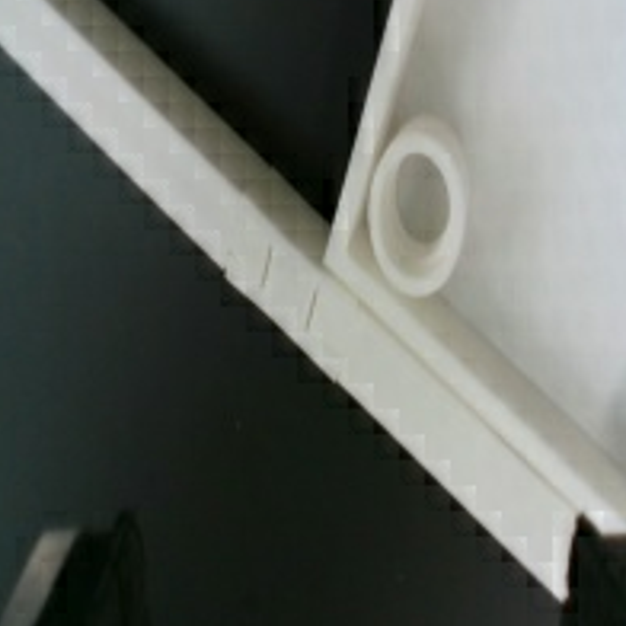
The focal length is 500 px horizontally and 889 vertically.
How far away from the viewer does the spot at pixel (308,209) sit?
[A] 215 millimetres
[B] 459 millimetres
A
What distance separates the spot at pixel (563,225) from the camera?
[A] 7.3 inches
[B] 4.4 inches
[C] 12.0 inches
A
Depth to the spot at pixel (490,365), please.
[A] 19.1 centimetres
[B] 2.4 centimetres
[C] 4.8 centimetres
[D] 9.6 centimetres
A
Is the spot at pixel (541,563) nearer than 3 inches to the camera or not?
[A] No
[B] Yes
A
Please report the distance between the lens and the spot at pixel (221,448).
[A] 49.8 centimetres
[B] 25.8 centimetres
B
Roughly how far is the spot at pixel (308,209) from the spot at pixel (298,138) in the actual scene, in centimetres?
1.7 centimetres.
